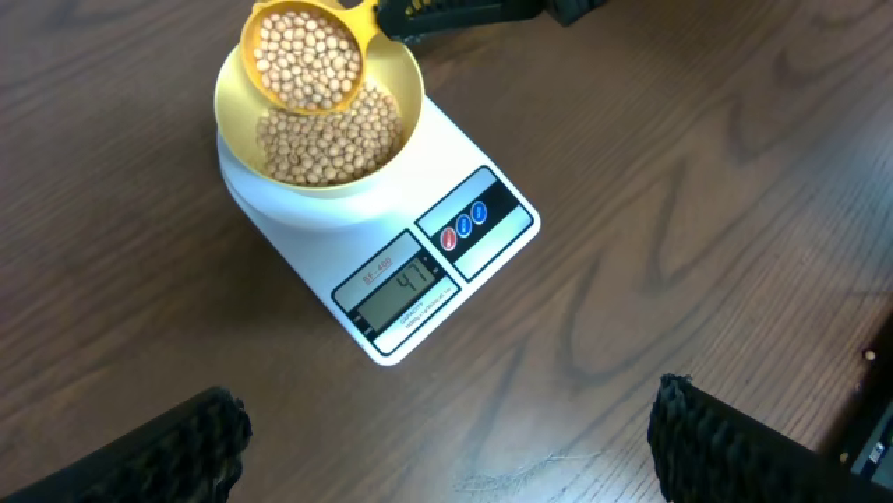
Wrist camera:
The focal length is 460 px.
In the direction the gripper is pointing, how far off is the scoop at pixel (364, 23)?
18.6 cm.

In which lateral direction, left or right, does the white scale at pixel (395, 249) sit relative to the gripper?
Left.

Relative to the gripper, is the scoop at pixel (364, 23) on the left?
Yes.

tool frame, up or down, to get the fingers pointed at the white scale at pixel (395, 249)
Down.

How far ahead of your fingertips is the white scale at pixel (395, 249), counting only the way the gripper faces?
20.2 cm.

